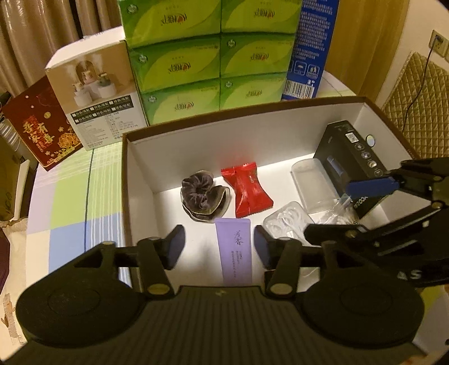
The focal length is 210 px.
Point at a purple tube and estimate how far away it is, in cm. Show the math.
Pixel: (233, 231)
Edge pixels: (219, 252), (251, 251)
Size in pixels = √((251 − 219)² + (252 − 251)²) = 32 px
Physical size ≈ 3.6 cm
Depth = focal length × physical size ÷ size in pixels = 210 × 3.6 ÷ 32 = 23.6 cm
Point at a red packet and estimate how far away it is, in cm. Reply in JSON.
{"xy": [251, 198], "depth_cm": 25.7}
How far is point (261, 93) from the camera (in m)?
0.37
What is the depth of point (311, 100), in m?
0.23
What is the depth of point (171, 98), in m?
0.32
